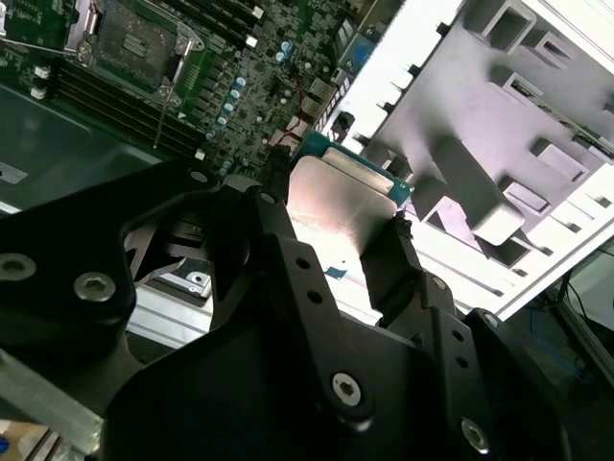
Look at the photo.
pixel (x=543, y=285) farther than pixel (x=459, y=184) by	16.3 centimeters.
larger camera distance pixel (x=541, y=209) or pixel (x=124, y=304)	Pixel (x=541, y=209).
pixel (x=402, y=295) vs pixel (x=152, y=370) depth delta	6.5 centimeters.
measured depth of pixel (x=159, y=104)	35.0 centimeters.
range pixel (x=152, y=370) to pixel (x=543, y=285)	54.4 centimeters.
